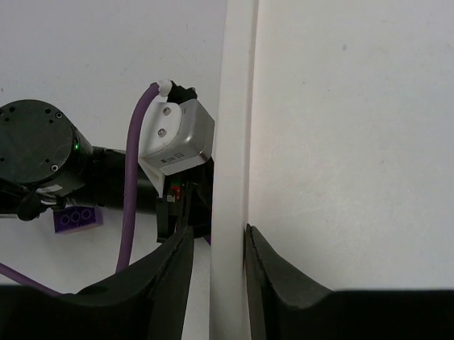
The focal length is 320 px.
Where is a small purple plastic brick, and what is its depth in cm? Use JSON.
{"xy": [72, 219], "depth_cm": 41.6}
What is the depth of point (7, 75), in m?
0.503
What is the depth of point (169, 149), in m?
0.211
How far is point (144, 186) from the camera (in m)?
0.267
